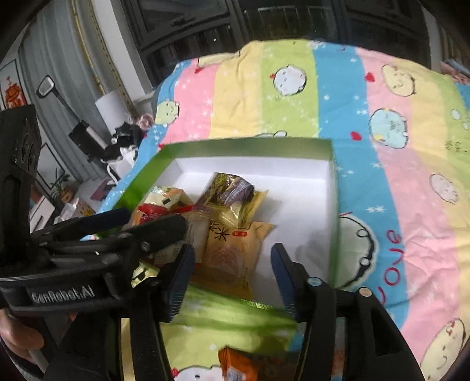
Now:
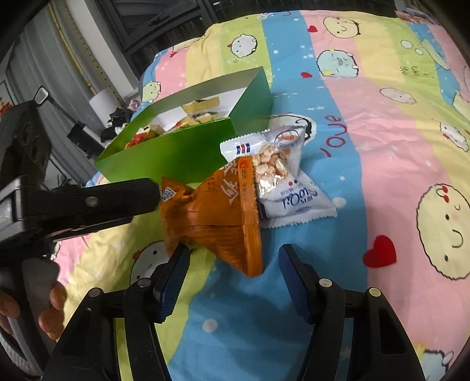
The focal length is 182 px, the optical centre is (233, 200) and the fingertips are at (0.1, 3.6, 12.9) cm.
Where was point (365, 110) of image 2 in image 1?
[421, 223]
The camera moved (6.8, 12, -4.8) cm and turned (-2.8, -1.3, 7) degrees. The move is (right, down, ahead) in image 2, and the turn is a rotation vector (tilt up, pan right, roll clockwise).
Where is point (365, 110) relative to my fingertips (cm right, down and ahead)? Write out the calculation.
Same point in image 1: (421, 223)
Lens distortion: too large to triangulate
Estimated depth ≈ 18.4 cm
Right of the camera ≈ 18.9 cm
Down from the camera ≈ -12.9 cm
From the fingertips = (right, down, depth) − fingertips = (18.9, -12.9, 18.4) − (0.1, 3.6, 12.9) = (18.8, -16.5, 5.5) cm
Between the fingers? no
